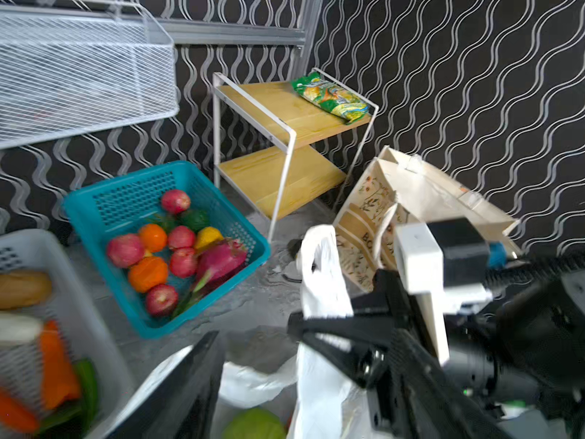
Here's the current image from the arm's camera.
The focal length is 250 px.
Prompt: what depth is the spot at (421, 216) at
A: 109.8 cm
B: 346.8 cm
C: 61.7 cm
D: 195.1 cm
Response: C

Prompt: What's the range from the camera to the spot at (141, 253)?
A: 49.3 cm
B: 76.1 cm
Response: A

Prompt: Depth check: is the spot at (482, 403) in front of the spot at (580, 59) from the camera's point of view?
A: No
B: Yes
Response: B

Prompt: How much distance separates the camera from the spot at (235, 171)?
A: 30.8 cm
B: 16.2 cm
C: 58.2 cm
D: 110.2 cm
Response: C

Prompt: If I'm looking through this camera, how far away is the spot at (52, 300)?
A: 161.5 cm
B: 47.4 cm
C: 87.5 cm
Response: B

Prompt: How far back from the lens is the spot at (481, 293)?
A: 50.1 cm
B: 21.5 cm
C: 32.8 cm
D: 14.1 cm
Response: D

